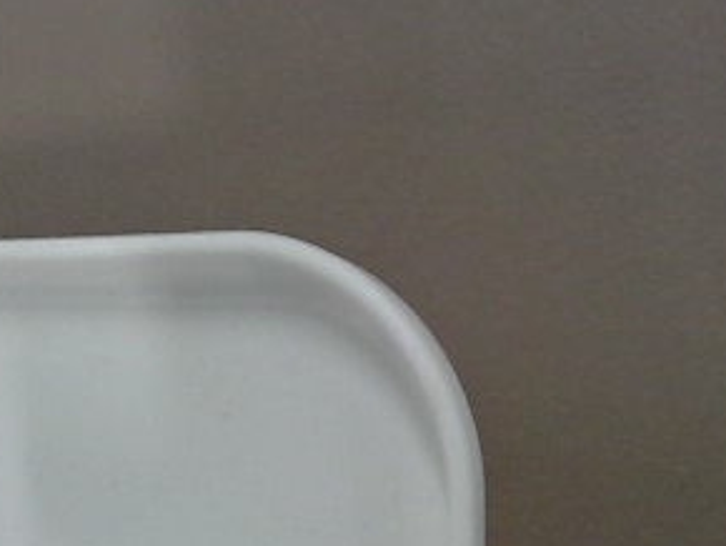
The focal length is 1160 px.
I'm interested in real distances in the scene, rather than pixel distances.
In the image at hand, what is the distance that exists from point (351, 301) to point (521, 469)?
5.6 centimetres

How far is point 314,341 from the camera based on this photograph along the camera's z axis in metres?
0.16

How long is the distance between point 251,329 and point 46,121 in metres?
0.09

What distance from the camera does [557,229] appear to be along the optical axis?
19.7 cm

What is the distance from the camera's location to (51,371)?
0.19m

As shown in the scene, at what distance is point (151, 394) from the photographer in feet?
0.58

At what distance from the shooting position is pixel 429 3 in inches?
8.06

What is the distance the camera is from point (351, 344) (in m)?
0.16

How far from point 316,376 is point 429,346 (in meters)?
0.02

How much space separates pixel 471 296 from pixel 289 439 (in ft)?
0.17

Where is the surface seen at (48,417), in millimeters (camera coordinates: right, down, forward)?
(-50, 23, 184)

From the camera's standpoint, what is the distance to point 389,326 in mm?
160

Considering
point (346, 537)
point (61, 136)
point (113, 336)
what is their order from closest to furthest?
point (346, 537), point (113, 336), point (61, 136)

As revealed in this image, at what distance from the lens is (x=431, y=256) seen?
0.670ft

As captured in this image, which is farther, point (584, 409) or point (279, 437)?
point (584, 409)

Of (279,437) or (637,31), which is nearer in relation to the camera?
(279,437)

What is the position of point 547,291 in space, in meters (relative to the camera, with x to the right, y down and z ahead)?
(0.031, 0.003, 0.197)

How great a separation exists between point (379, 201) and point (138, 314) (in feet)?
0.17

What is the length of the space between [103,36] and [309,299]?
90mm

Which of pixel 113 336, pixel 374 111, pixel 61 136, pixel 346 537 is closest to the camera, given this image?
pixel 346 537

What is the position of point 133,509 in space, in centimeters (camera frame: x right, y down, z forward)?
(-3.5, 3.6, 17.6)

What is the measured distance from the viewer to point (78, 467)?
0.593 feet

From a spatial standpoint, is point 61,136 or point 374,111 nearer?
point 374,111
